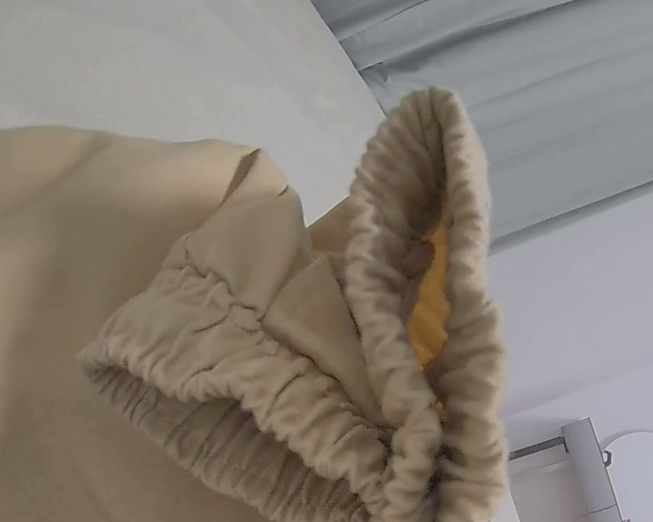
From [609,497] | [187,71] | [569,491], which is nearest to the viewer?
[187,71]

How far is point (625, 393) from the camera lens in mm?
1714

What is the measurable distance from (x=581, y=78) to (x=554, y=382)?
5.120 feet

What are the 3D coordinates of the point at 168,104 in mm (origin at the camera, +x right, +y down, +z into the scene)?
(-119, -116, 283)

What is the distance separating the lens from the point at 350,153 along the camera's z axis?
703 millimetres

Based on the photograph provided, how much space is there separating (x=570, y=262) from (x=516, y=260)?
293mm

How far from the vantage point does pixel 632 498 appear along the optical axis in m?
1.626

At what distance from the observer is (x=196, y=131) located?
0.305 m

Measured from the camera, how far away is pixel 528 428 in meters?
1.929

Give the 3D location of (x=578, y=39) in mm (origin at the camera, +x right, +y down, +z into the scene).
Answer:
(795, -769, 1057)

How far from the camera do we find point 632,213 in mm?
1710

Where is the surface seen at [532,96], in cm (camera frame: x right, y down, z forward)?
(72.5, -62.3, 126.9)

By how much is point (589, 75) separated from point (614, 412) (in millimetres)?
1783

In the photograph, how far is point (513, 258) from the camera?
196.8cm

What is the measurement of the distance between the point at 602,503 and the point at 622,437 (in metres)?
0.442

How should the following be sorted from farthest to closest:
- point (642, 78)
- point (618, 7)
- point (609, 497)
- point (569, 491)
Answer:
point (569, 491) → point (609, 497) → point (642, 78) → point (618, 7)

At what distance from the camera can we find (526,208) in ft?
5.868

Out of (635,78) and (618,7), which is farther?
(635,78)

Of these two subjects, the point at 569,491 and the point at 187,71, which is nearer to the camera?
the point at 187,71

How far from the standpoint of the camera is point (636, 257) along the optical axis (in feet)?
5.561

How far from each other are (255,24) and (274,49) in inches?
1.80

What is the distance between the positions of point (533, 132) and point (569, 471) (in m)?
1.902

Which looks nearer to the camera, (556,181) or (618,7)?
(618,7)
